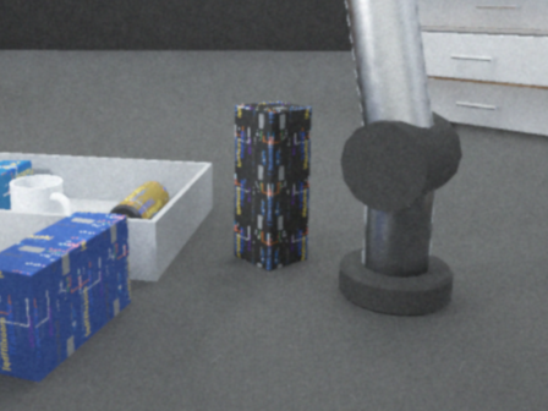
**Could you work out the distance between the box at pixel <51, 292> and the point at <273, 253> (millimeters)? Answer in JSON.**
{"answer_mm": 319}

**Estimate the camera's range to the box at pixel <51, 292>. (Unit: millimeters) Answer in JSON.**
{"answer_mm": 601}

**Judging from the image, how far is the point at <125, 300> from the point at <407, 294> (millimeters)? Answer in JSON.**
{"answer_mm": 304}

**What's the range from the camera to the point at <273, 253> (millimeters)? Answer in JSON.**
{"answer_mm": 851}

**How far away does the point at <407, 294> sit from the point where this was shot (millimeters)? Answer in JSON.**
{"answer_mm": 736}

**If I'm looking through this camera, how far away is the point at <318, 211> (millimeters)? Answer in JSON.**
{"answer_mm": 1097}

